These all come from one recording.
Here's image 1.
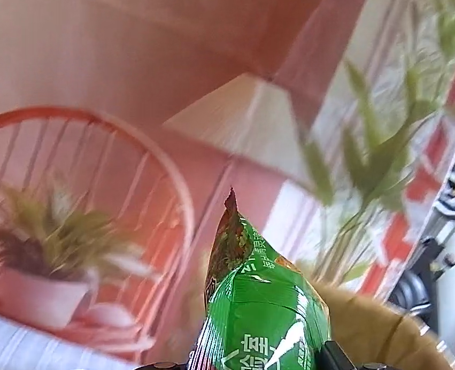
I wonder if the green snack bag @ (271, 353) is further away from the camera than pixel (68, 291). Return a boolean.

false

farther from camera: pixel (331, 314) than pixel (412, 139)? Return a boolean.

false

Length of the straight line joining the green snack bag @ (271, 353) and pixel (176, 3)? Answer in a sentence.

That's roughly 50.1 centimeters.

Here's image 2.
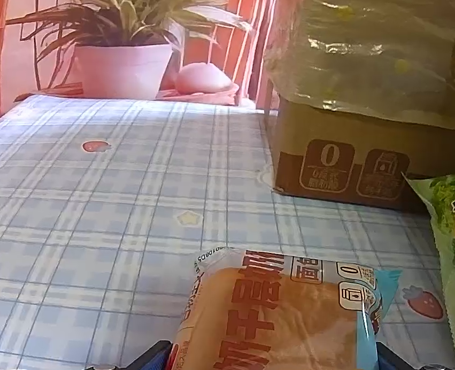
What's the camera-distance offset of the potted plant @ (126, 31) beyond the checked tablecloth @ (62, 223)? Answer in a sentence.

Depth difference is 27.2 centimeters.

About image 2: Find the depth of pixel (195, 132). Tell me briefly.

About 41.4 centimeters from the camera.

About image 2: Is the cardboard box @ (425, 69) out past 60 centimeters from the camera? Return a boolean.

false

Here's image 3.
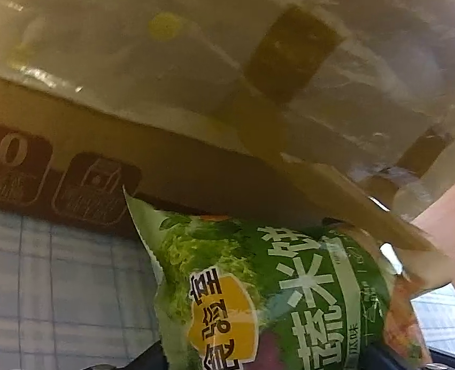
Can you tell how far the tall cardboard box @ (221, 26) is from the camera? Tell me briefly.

13.8 centimeters from the camera.

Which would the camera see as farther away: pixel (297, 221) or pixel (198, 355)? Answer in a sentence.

Pixel (297, 221) is deeper.

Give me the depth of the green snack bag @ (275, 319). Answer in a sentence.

I'd say 12.3 centimeters.

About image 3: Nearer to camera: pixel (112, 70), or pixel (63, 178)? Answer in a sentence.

It looks like pixel (112, 70) is nearer.

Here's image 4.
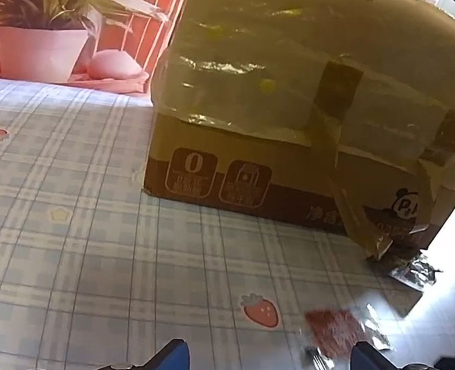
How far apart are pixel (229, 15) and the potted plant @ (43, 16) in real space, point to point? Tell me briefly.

About 38.6 centimeters apart.

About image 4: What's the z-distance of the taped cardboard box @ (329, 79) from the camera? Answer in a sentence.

The camera is 27.3 centimeters from the taped cardboard box @ (329, 79).

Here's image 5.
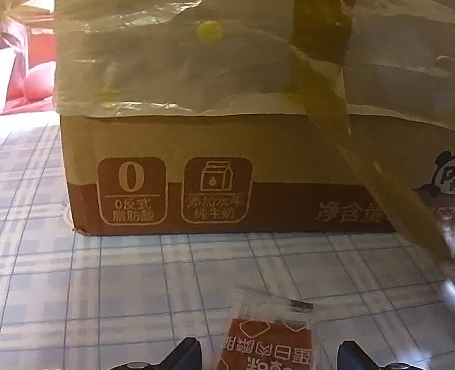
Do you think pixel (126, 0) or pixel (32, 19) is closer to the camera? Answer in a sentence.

Pixel (126, 0) is closest.

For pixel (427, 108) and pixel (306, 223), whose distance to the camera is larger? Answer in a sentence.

I'd go with pixel (306, 223).

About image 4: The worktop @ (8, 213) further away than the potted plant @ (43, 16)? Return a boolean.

false

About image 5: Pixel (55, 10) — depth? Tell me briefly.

About 15.4 centimeters.

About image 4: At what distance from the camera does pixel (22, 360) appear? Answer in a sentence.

I'd estimate 18.0 centimeters.

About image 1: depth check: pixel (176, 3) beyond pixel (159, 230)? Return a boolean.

false

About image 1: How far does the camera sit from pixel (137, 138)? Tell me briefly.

54.5 centimeters or so.

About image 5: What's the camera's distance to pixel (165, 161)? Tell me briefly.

About 19.9 centimeters from the camera.

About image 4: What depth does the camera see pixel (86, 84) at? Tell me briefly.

Somewhere near 58.3 centimeters.

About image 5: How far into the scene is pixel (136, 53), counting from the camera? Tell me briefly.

Maybe 16.7 centimeters.

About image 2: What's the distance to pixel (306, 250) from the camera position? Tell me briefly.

Roughly 25.5 centimeters from the viewpoint.

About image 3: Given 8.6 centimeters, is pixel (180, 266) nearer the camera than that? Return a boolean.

false

